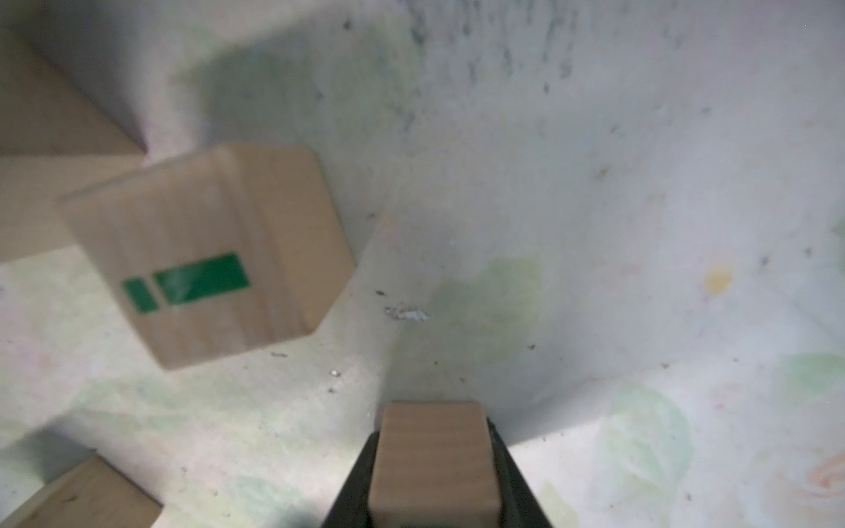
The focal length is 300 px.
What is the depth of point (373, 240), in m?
0.075
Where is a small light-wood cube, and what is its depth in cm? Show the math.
Position in the image: (435, 482)
Endpoints: (374, 465), (494, 465)
Size in pixels = 494 - 374 = 120 px
Real size ≈ 3.0 cm
Depth = focal length × real size / size in pixels = 300 × 3.0 / 120 = 7.5 cm
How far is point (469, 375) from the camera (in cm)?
8.8
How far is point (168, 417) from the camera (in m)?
0.095
